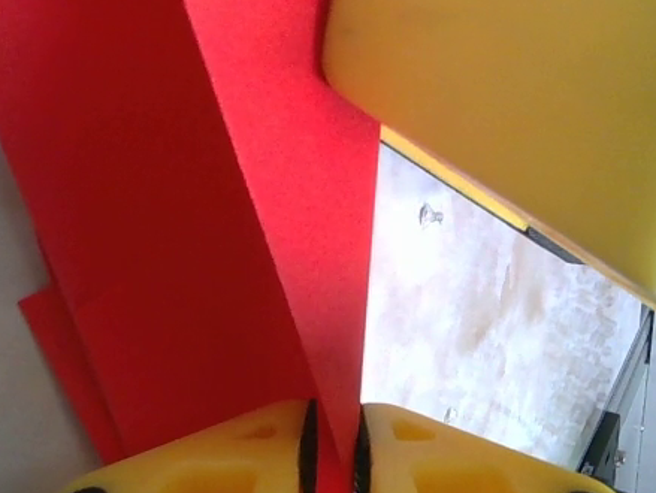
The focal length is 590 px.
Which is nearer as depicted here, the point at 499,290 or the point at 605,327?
the point at 499,290

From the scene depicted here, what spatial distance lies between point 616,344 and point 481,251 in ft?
1.043

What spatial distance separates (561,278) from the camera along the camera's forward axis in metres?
0.287

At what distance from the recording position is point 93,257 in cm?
6.9

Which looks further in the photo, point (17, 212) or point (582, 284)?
point (582, 284)

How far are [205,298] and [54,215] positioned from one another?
2.0 cm

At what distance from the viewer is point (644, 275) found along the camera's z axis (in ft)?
0.150

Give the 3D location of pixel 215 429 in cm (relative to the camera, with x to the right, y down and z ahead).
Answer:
(-1.5, 2.4, 8.0)

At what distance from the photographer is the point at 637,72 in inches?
1.71

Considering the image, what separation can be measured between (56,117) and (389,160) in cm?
8.8

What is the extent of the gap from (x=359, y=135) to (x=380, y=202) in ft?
0.232

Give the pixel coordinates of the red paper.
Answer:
[148, 151]

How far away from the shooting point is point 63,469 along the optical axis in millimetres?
80

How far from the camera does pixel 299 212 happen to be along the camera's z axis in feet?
0.208

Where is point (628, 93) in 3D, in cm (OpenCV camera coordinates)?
(2.3, -1.2, 4.4)

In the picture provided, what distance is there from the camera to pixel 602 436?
425mm

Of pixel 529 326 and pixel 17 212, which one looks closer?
pixel 17 212

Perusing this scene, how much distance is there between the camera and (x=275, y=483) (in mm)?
67
